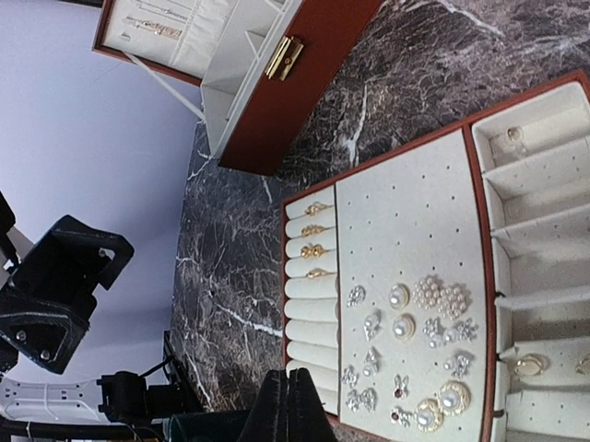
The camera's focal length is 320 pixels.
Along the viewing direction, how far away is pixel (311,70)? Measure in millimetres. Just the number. 233
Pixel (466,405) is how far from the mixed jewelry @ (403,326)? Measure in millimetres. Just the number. 48
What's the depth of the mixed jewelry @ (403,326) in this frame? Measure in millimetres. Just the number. 135
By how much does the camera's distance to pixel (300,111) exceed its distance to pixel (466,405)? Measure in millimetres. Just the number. 161
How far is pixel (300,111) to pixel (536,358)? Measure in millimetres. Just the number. 244
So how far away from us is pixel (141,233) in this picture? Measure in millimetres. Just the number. 620
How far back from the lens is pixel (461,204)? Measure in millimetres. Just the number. 121
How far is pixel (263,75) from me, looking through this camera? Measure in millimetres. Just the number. 226
